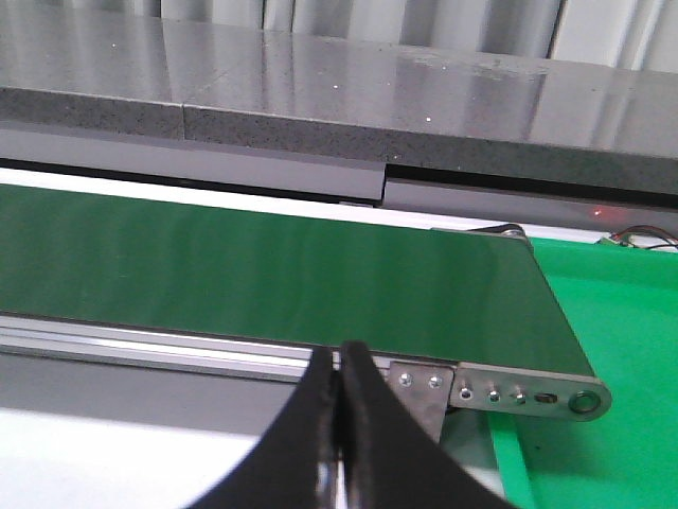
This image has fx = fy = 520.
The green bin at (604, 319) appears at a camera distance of 44.0 centimeters.
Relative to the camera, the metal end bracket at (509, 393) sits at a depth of 27.3 centimeters.
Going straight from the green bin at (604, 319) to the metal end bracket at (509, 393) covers 21.5 centimeters.
